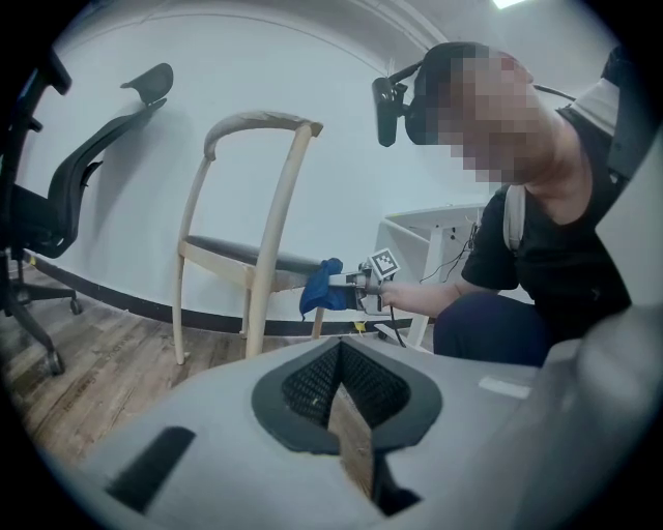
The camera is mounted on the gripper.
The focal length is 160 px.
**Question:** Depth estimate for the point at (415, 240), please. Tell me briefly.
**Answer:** Roughly 44.4 inches from the viewpoint.

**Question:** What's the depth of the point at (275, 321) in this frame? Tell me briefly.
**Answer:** Roughly 28.3 inches.

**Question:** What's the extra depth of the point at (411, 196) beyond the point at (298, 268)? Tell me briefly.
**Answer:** About 29.6 inches.

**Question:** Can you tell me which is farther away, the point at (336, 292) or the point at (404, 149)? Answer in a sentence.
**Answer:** The point at (404, 149) is further.

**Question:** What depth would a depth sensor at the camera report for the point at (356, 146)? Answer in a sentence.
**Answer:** I'd say 32.5 inches.

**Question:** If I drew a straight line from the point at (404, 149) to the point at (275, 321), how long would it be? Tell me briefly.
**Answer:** Roughly 58.2 inches in a straight line.

